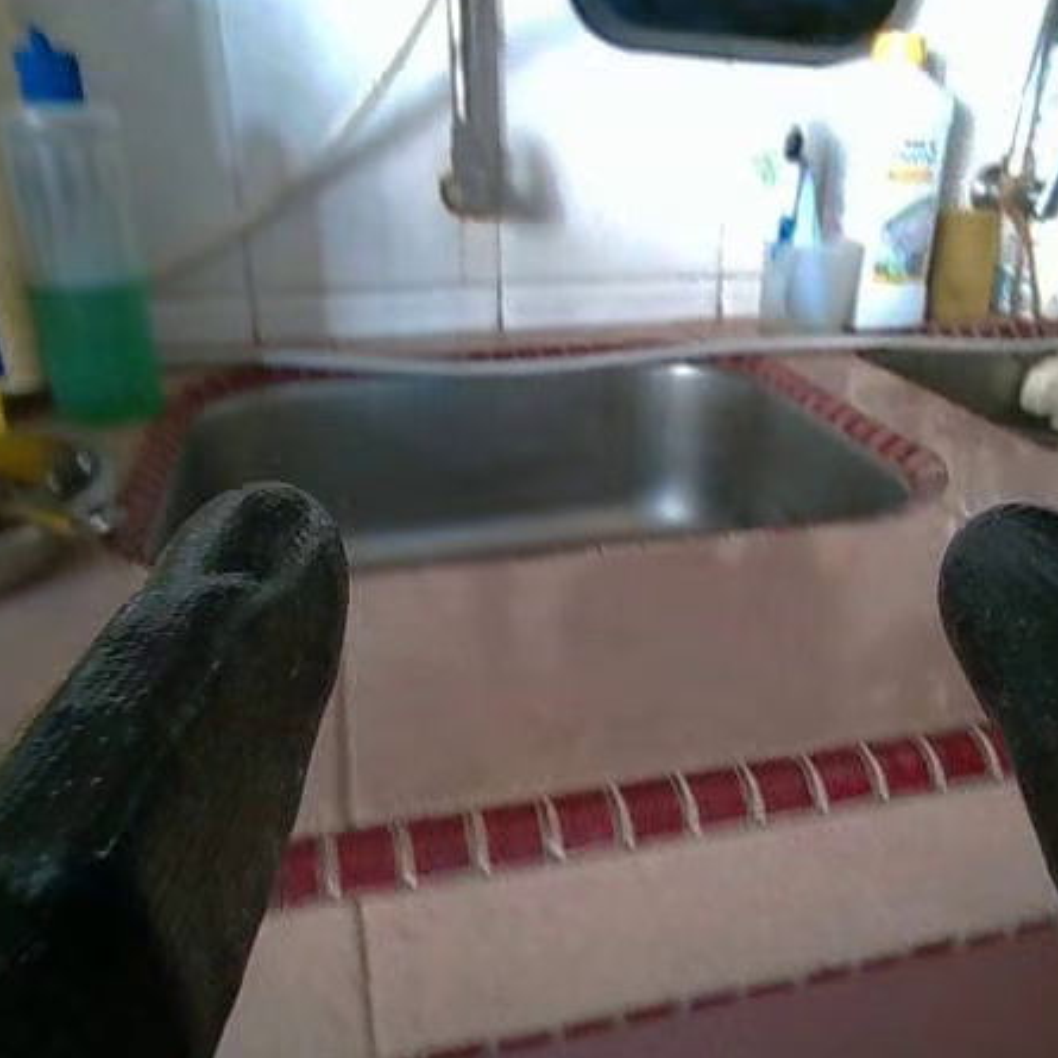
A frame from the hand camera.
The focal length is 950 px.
What's the end-to-end length of the green-filled bottle? No need to be exact.
Answer:
approximately 20 cm
Could you estimate how far the green-filled bottle is from the camera? No need to be exact.
Answer:
approximately 50 cm
